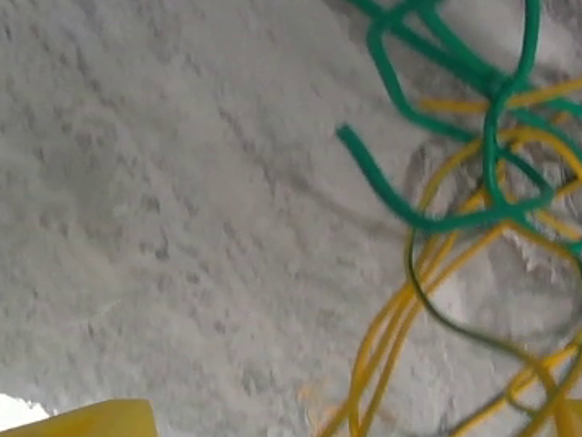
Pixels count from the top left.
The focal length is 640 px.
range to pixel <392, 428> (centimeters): 15.5
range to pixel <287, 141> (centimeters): 12.9
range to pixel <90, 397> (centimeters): 13.0
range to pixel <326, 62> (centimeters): 12.7
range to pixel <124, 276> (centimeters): 12.6
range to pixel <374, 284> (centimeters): 14.3
